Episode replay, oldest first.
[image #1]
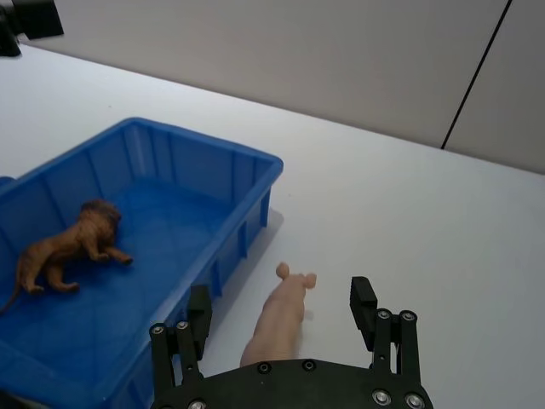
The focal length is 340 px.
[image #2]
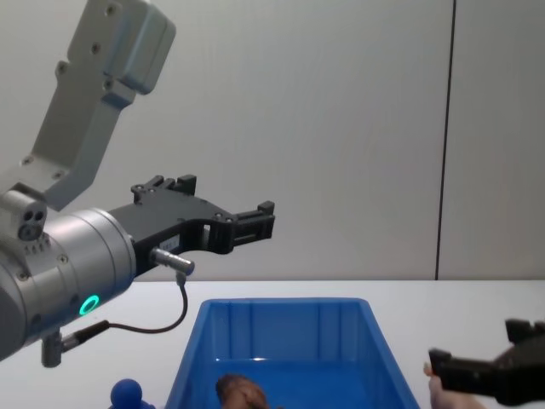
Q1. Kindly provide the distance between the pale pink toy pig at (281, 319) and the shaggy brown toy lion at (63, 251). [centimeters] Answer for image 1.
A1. 18.9 cm

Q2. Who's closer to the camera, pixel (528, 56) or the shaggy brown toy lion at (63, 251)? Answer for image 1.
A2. the shaggy brown toy lion at (63, 251)

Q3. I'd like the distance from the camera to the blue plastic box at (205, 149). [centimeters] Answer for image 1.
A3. 34.0 cm

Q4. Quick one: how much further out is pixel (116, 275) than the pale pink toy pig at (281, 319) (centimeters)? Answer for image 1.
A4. 7.4 cm

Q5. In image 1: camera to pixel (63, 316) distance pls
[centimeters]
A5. 25.8 cm

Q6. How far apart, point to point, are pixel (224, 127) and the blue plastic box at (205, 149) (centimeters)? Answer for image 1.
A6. 18.5 cm

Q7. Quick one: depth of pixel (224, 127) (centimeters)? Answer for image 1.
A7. 51.4 cm

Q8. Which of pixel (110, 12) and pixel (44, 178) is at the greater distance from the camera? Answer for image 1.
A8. pixel (110, 12)

